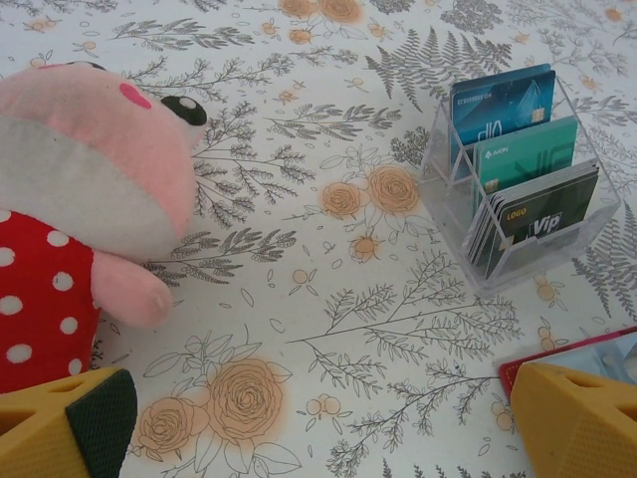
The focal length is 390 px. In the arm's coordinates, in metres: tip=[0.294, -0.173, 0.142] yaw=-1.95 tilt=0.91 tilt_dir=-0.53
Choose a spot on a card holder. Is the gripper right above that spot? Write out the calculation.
Card holder: at (557, 351)
Going straight down, the gripper lands at: (278, 411)
Gap right in the picture: about 0.183 m
Gap up in the picture: about 0.035 m
Picture right, in the arm's axes = (cos(yaw), sin(yaw)) = (cos(-1.95), sin(-1.95)) = (-0.370, -0.929)
Picture up, in the arm's axes = (-sin(yaw), cos(yaw)) = (0.929, -0.370)
Move = gap right * picture right + gap up * picture up = 0.183 * (-0.370, -0.929) + 0.035 * (0.929, -0.370) = (-0.035, -0.183) m
New position = tip + move = (0.294, -0.173) + (-0.035, -0.183) = (0.259, -0.356) m
Distance to move = sqrt((-0.035)^2 + (-0.183)^2) = 0.186 m
Lined up (within 0.02 m)? 0.186 >= 0.02, so no
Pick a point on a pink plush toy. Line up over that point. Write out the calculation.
Pink plush toy: at (90, 169)
Going straight down, the gripper lands at: (278, 411)
Gap right in the picture: about -0.091 m
Gap up in the picture: about 0.094 m
Picture right, in the arm's axes = (cos(yaw), sin(yaw)) = (cos(-1.95), sin(-1.95)) = (-0.370, -0.929)
Picture up, in the arm's axes = (-sin(yaw), cos(yaw)) = (0.929, -0.370)
Move = gap right * picture right + gap up * picture up = -0.091 * (-0.370, -0.929) + 0.094 * (0.929, -0.370) = (0.121, 0.050) m
New position = tip + move = (0.294, -0.173) + (0.121, 0.050) = (0.415, -0.123) m
Distance to move = sqrt(0.121^2 + 0.050^2) = 0.131 m
Already lined up (within 0.02 m)? 0.131 >= 0.02, so no
